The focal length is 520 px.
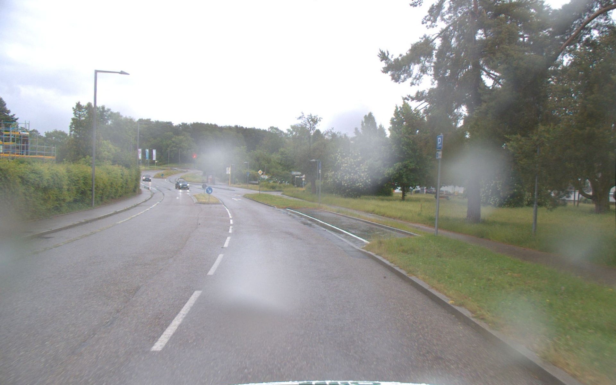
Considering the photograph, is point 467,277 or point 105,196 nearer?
point 467,277

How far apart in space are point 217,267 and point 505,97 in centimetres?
897

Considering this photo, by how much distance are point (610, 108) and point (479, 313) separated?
332 inches

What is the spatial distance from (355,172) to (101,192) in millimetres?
23254

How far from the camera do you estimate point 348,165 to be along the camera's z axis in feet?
162

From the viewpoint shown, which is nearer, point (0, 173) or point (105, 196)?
point (0, 173)

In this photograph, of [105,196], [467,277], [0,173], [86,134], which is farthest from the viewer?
[86,134]

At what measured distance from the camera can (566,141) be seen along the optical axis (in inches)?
455

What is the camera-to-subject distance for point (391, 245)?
1243cm

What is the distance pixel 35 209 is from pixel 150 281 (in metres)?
15.2

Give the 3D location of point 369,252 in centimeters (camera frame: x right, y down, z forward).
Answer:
(136, 146, 1255)

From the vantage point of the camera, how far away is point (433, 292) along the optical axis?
7691 millimetres

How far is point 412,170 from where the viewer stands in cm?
4979

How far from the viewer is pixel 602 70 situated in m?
11.3

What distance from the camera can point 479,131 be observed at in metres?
15.0

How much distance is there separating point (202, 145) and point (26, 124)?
1706 cm

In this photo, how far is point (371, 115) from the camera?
61.8 meters

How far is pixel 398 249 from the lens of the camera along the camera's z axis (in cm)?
1202

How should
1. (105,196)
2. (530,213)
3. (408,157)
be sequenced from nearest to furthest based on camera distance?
(530,213) → (105,196) → (408,157)

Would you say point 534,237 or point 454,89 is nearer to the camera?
point 534,237

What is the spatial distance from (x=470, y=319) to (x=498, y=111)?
33.1 feet

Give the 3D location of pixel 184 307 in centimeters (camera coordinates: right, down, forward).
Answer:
(-168, 148, 676)

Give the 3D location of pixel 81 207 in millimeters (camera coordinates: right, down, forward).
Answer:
(-13198, 972, 29539)
